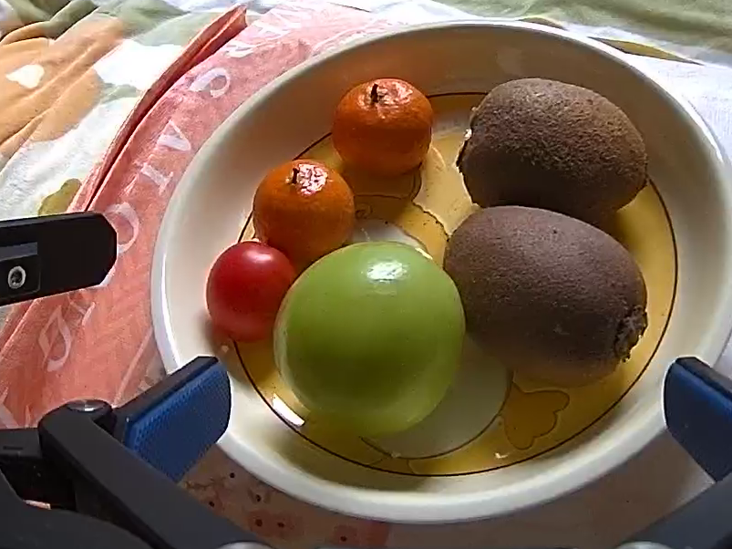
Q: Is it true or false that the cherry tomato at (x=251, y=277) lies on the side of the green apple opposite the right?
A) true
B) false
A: A
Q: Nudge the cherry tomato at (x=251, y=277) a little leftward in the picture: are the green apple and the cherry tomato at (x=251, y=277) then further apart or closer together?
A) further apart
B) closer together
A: A
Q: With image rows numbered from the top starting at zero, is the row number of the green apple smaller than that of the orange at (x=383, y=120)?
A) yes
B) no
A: B
